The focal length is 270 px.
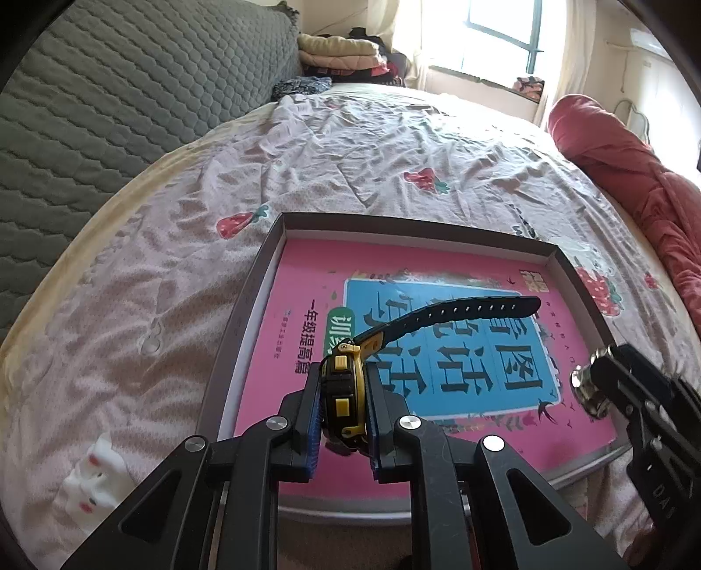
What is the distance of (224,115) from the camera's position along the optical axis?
0.616m

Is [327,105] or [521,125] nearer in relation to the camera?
[327,105]

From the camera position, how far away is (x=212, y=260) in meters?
0.232

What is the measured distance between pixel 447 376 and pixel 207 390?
14.4 cm

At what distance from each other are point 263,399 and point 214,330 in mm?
63

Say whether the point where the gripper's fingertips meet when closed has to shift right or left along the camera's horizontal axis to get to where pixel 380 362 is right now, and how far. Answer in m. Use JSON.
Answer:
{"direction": "right", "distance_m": 0.022}

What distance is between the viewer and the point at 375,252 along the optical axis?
0.240 m

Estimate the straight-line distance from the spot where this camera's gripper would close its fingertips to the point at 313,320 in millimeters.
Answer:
67

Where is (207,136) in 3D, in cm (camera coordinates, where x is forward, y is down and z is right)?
(50.6, -39.8, -33.6)

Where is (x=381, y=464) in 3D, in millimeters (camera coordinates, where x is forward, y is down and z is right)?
(62, 43, 9)

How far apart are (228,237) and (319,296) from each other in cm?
13.1

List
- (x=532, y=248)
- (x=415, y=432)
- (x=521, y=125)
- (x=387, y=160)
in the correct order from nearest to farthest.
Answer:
(x=415, y=432)
(x=532, y=248)
(x=387, y=160)
(x=521, y=125)

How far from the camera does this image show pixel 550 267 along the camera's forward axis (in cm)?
23.9

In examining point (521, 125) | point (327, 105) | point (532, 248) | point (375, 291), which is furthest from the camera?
point (521, 125)

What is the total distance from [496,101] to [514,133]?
194.6cm

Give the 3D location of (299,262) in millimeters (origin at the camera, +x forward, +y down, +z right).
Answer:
(227, -32, -40)

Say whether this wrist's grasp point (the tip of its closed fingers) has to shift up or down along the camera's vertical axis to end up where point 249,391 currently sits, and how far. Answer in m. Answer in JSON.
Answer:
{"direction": "down", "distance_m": 0.020}

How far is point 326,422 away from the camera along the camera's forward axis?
0.303 ft

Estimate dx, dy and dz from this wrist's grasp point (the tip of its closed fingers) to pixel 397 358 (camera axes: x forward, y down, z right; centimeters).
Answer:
(4.1, 0.3, 3.3)

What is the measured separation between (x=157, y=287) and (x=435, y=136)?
0.549 m

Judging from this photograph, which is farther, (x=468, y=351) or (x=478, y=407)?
(x=468, y=351)

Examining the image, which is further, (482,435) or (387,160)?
(387,160)

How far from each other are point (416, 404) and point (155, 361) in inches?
7.16

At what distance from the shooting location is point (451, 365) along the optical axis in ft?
0.553

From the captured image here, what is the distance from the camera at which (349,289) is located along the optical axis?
21.1cm

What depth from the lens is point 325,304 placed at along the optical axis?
20.0 centimetres

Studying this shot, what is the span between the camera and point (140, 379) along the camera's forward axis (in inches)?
5.93
